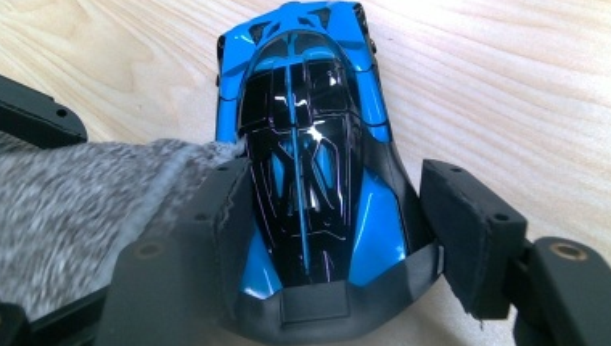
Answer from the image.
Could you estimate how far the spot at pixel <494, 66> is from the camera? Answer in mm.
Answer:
About 149mm.
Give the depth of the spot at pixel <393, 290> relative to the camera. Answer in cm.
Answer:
About 7.6cm.
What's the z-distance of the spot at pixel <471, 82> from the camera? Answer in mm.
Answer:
About 147mm.
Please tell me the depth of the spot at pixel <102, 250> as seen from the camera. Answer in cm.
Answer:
About 8.8cm.
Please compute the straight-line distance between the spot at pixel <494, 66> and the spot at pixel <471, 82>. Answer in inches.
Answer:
About 0.5in.
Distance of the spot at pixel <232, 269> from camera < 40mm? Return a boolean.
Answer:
False
